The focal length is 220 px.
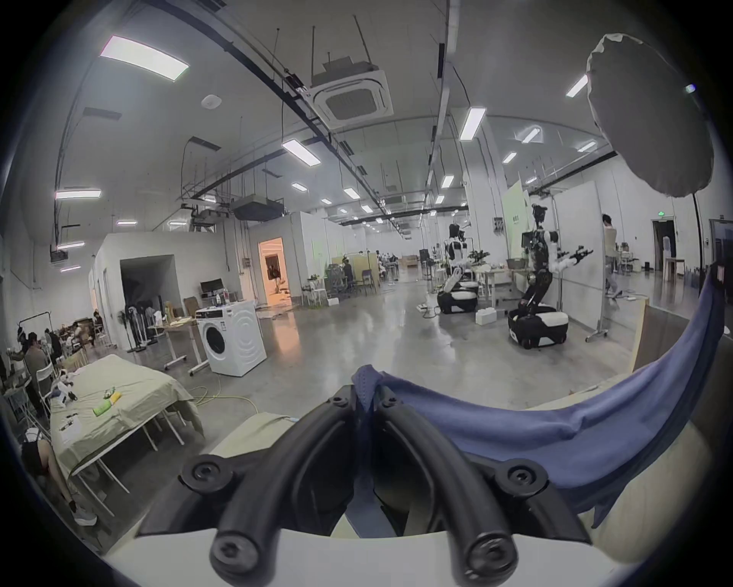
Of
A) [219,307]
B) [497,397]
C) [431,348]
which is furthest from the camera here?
[431,348]

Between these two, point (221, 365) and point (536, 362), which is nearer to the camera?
point (536, 362)

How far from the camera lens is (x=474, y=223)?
5.281m

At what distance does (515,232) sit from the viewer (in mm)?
3241

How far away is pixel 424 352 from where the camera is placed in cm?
242.4

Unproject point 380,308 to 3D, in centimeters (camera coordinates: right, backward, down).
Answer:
(31.7, -481.6, 31.2)

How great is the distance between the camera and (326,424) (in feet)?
0.234

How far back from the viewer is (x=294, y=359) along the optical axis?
8.768 feet

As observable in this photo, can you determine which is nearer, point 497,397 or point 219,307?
point 497,397

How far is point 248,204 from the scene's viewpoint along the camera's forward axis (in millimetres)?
5374

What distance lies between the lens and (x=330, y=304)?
5978 millimetres

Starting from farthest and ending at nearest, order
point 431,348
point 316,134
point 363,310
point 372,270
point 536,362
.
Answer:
point 372,270 > point 363,310 > point 316,134 > point 431,348 > point 536,362

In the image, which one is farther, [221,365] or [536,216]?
[221,365]

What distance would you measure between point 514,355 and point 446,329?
1.212 metres

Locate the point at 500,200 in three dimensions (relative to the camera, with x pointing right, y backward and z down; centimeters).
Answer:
(358.9, -474.1, -252.0)

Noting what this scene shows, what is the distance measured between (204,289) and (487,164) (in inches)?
360.09

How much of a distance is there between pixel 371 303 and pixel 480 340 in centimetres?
333.5

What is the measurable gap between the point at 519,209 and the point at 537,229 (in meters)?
1.459

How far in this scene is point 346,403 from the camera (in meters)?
0.085

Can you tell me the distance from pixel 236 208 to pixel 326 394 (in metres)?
6.056

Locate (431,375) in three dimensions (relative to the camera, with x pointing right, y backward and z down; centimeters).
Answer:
(62.0, -192.1, 77.6)

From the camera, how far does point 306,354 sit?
2.821 meters

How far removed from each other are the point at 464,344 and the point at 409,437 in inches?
106.45
